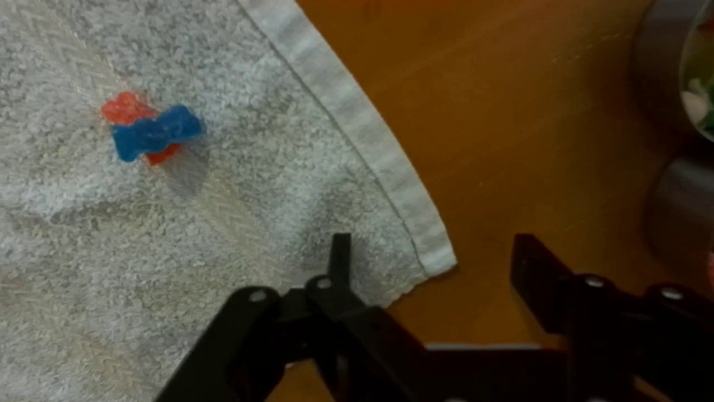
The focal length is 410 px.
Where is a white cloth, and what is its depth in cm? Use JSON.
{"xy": [251, 112], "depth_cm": 14.9}
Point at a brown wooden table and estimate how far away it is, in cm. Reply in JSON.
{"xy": [491, 140], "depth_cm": 15.9}
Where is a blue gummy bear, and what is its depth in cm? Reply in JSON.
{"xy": [157, 133], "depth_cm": 14.0}
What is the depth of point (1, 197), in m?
0.156
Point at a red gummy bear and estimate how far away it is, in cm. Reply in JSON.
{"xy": [125, 108], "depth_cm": 14.5}
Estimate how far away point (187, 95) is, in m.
0.146
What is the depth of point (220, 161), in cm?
15.5
